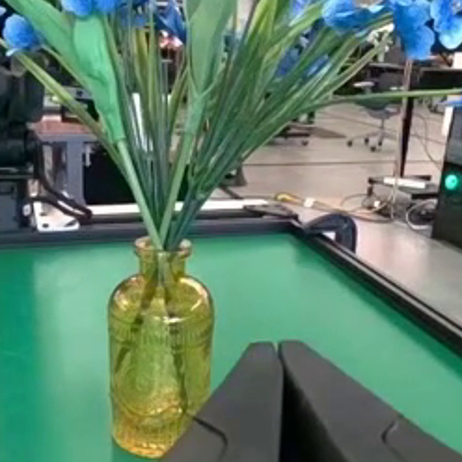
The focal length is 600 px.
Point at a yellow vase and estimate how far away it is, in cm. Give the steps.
Position in the image: (159, 310)
Edges: (110, 348), (211, 348)
Apparent span = 211 − 110 = 101 px
True span ≈ 5.9 cm
Depth = focal length × true span ÷ apparent span = 600 × 5.9 ÷ 101 = 35.0 cm
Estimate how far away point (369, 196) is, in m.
4.444
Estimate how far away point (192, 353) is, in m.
0.352
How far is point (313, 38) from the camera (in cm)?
30.4
